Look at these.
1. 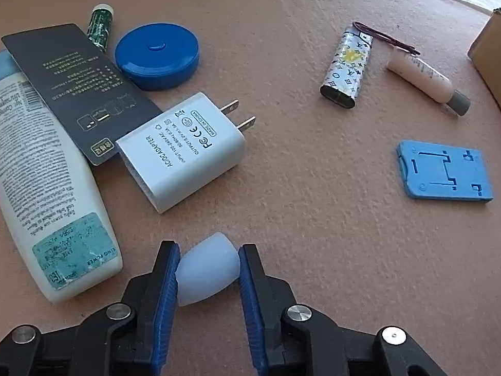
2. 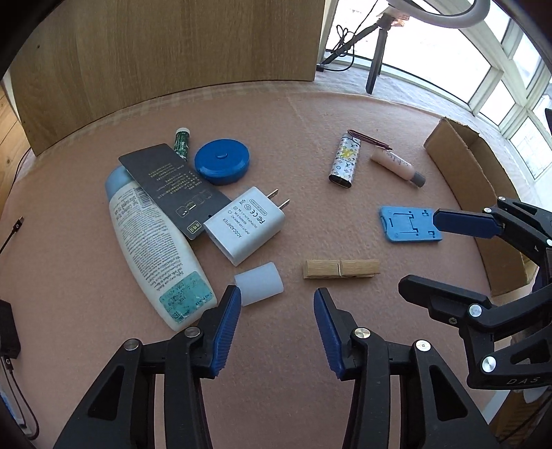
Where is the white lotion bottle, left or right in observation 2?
left
